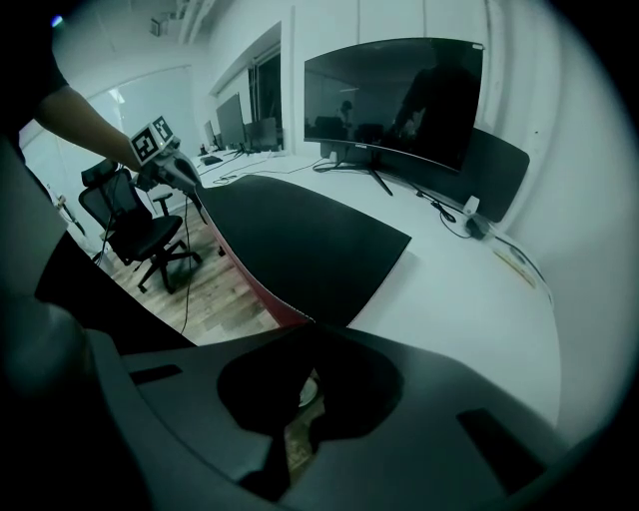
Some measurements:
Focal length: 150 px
Q1. Looking at this photo, what's the depth of the spot at x=208, y=140? Measure in cm.
A1. 184.4

Q2. What's the distance from my viewpoint to the spot at x=375, y=125? Measure in cm.
A2. 36.8

Q3. Depth reading at the spot at x=425, y=285? Measure in cm.
A3. 18.7

Q4. depth of the spot at x=313, y=141
Measure in cm.
A4. 57.5

Q5. How far does the spot at x=408, y=276 lie from the point of view of this shot? Measure in cm.
A5. 19.9

Q6. Give me the depth of the spot at x=413, y=272. Measure in cm.
A6. 20.3

